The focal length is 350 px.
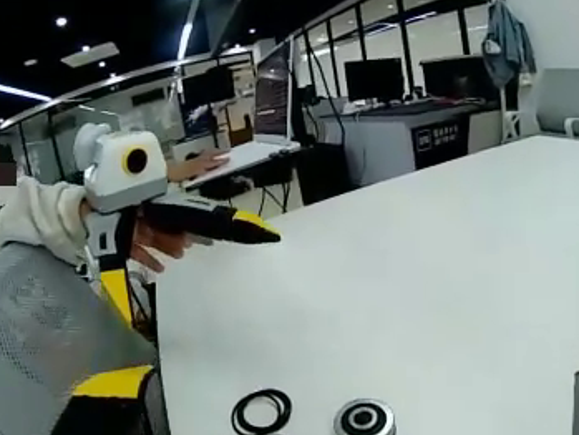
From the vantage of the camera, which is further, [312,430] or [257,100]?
[257,100]

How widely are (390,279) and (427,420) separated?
203mm

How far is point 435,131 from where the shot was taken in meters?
2.086

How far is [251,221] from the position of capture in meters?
0.316

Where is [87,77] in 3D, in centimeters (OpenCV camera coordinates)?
(-316.5, -203.2, 440.6)

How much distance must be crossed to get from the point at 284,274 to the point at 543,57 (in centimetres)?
248.2

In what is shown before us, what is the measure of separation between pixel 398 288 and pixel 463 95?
2.389 meters

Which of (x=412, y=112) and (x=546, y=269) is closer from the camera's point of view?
(x=546, y=269)

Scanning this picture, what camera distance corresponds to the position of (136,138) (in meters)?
0.292

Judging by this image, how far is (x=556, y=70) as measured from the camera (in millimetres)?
1720

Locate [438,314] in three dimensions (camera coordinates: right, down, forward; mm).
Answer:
(143, 97, 314)

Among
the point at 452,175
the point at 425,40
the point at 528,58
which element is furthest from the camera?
the point at 425,40

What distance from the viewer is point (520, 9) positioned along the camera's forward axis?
1.817 meters

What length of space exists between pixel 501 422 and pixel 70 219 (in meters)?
0.399

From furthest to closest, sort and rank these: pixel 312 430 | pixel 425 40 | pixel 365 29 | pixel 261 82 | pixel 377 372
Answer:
pixel 365 29
pixel 425 40
pixel 261 82
pixel 377 372
pixel 312 430

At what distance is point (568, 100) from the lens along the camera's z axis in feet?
5.519

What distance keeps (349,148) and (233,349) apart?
2.404 metres

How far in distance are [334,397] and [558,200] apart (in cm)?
50.5

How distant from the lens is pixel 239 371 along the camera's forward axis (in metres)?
0.308

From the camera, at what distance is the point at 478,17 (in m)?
2.661

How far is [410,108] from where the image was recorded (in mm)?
2279

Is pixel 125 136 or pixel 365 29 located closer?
pixel 125 136

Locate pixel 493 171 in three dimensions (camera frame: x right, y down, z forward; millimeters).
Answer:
(452, -103, 689)
